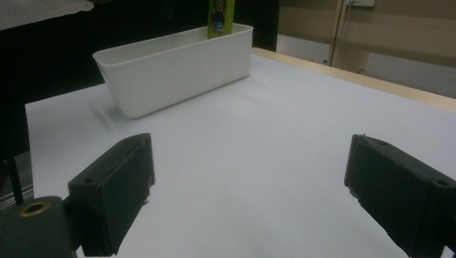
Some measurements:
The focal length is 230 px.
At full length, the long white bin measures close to 25.5 centimetres.
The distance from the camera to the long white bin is 35.9 centimetres.
